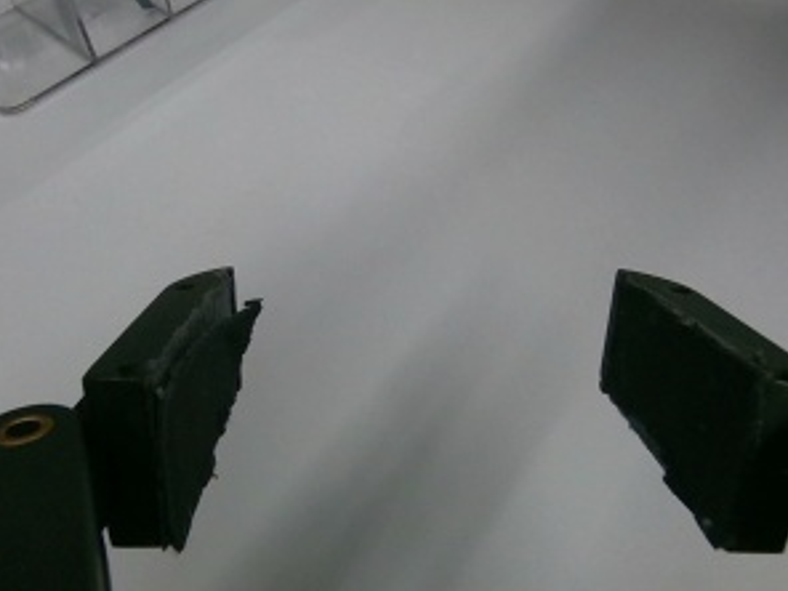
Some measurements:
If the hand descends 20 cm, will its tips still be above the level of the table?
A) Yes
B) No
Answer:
B
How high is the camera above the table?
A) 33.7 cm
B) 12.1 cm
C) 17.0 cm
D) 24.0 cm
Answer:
C
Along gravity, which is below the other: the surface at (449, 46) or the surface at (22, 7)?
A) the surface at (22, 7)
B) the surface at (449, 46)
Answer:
B
